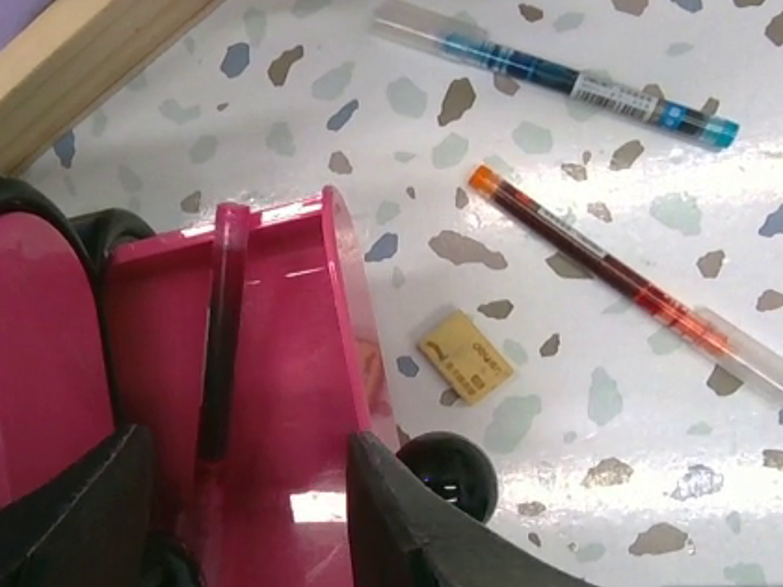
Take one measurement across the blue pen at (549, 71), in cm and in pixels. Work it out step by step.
Physical span ≈ 14.3 cm
Opposite edges: (377, 14), (735, 133)
Apparent span = √((735 − 377)² + (133 − 14)²) = 377 px
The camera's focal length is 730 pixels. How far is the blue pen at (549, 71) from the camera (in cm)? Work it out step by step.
Distance from the camera = focal length × physical span / apparent span = 730 × 14.3 / 377 = 27.7 cm
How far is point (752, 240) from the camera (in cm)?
26.5
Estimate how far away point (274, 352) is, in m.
0.226
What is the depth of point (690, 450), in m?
0.271
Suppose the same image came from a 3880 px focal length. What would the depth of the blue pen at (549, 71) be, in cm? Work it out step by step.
Distance from the camera = focal length × physical span / apparent span = 3880 × 14.3 / 377 = 147.2 cm
